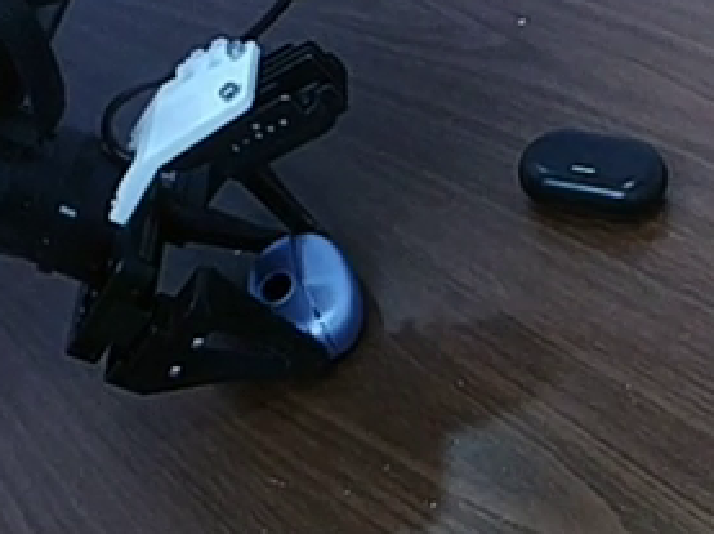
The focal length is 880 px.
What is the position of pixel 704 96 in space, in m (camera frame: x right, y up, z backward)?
(0.169, 0.080, -0.395)

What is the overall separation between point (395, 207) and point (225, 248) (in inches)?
3.29

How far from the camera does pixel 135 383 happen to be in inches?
13.40

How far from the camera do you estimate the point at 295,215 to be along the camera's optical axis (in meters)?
0.395

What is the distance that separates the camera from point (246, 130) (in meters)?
0.297

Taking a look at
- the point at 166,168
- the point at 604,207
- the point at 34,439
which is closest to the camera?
the point at 166,168

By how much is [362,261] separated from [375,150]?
0.233 feet

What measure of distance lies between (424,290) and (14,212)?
0.177 metres

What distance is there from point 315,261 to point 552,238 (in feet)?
0.342

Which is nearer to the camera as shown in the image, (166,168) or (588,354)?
(166,168)

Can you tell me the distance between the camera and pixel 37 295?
46.8 cm

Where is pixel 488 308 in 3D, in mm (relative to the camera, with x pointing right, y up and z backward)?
(56, -18, -368)

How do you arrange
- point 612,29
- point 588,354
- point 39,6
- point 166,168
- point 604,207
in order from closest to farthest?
point 39,6
point 166,168
point 588,354
point 604,207
point 612,29

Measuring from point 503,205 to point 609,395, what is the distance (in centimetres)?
11.0

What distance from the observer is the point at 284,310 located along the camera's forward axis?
37.3 centimetres

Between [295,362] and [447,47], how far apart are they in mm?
213

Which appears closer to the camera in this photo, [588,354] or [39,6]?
[39,6]

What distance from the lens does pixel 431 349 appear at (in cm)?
36.5

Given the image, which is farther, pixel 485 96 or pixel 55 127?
pixel 485 96

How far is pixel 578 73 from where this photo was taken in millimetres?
431

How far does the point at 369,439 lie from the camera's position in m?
0.350

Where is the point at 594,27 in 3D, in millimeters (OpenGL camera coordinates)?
(129, 128, -449)

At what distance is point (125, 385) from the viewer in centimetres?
34.1
